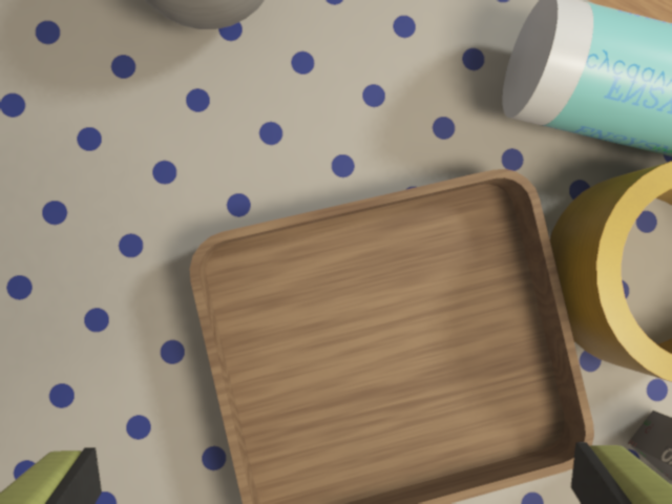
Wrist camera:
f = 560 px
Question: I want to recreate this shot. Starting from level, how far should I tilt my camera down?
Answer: 85 degrees

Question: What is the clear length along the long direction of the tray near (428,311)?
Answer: 151 mm

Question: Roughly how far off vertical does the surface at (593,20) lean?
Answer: 68 degrees

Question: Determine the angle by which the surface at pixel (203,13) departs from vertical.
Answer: 12 degrees

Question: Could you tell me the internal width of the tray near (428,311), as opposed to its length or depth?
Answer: 131 mm

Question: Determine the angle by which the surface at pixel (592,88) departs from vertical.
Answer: 52 degrees

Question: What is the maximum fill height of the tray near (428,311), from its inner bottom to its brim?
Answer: 20 mm

